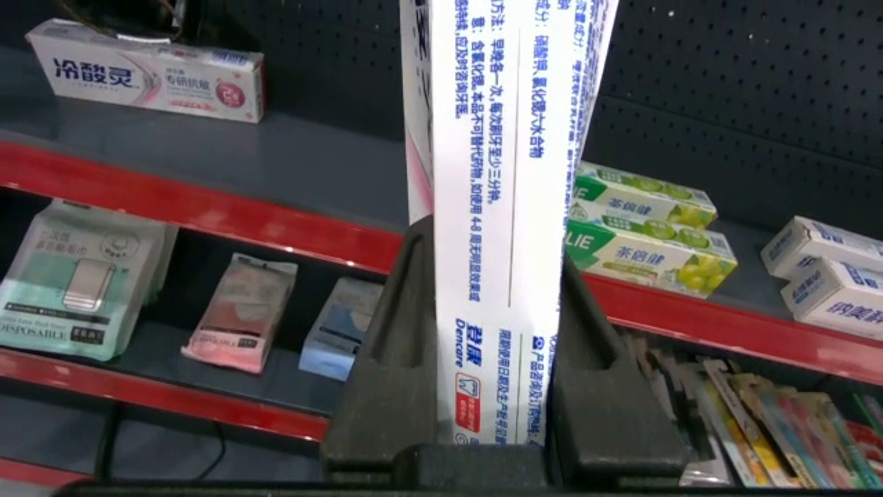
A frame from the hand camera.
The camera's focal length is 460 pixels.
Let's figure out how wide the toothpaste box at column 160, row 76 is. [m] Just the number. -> 0.065
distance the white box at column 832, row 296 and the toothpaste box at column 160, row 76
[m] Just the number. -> 0.652
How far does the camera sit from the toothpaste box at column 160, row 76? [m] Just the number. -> 0.446
